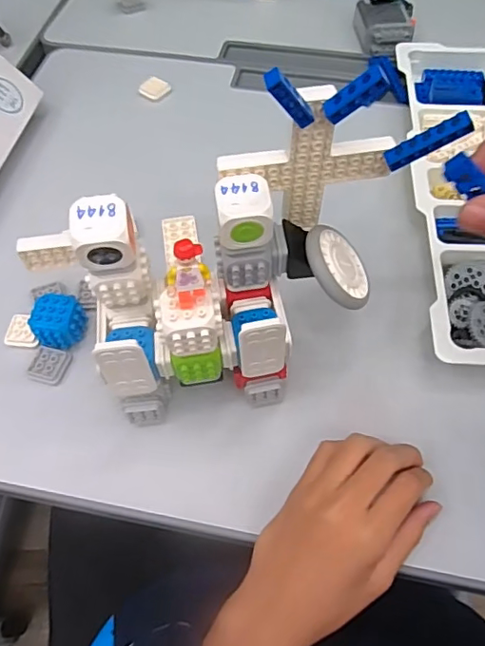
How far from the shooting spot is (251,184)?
0.294 meters

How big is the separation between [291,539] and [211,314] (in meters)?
0.141

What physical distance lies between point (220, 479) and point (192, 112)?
15.56 inches

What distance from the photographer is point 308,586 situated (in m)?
0.305

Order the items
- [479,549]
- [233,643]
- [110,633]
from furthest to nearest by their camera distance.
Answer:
[110,633]
[479,549]
[233,643]

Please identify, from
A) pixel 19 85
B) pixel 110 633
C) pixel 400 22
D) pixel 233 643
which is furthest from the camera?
pixel 400 22

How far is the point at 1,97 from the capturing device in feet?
1.693

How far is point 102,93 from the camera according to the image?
570mm

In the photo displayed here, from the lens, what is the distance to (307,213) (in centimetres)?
34.1

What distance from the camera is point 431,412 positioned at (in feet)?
1.285

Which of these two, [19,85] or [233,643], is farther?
[19,85]

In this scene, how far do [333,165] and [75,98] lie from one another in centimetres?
37.3

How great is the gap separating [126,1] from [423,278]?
1.725 feet

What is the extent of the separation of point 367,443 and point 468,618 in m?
0.297

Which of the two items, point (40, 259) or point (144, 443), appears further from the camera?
point (144, 443)

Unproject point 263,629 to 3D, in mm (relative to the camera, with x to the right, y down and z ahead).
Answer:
(12, 176, 310)

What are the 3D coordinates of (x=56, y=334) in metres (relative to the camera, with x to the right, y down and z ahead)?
(-0.139, 0.009, 0.402)

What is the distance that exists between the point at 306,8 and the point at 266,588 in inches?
27.59

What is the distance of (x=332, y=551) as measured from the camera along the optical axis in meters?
0.300

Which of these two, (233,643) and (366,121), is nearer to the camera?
(233,643)

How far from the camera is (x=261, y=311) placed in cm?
35.3

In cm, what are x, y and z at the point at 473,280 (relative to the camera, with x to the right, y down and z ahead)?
(18.1, -3.3, 41.5)

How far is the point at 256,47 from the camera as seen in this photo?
25.02 inches
